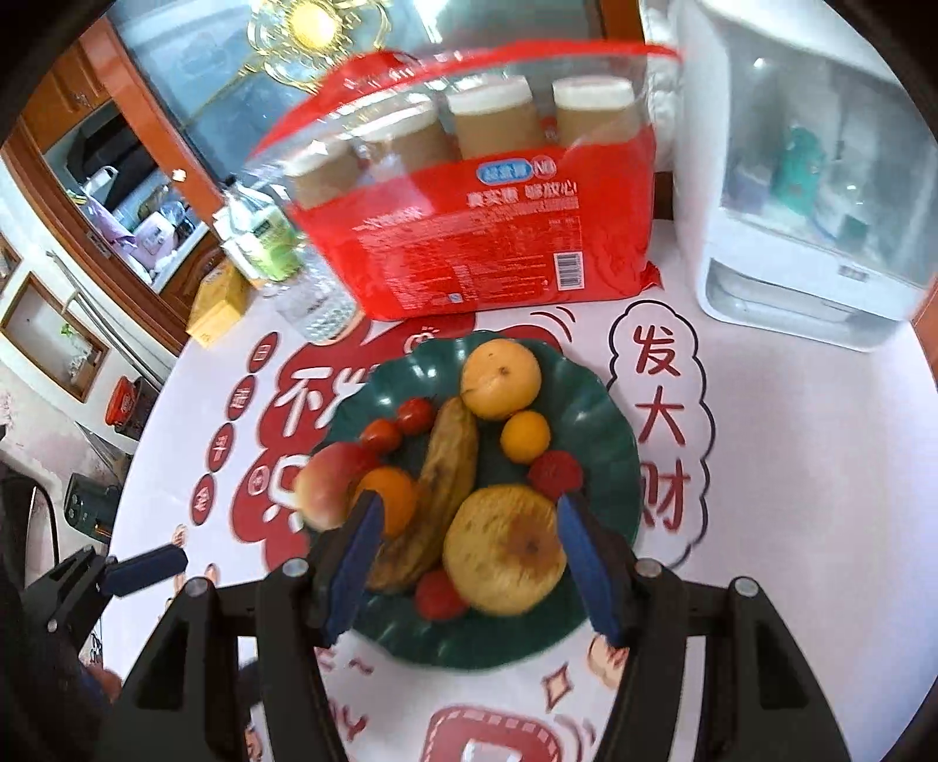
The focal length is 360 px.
From the image, the width of the small yellow fruit is estimated at 3.5 cm.
The large yellow citrus is roughly 5.5 cm across.
As far as I can tell, the plate is 18.2 cm from the camera.
In this photo, of the apple and the brown-speckled pear, the more distant one is the apple.
Between the red tomato and the small yellow fruit, the one that comes first in depth is the red tomato.
